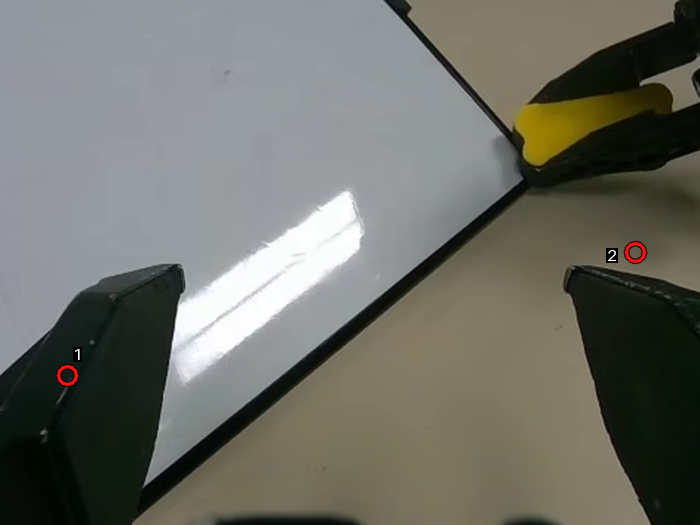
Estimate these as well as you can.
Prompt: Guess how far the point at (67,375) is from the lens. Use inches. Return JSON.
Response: {"result_in": 2.5}

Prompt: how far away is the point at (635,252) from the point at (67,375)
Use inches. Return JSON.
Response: {"result_in": 9.6}

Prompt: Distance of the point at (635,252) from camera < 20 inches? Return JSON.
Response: {"result": true}

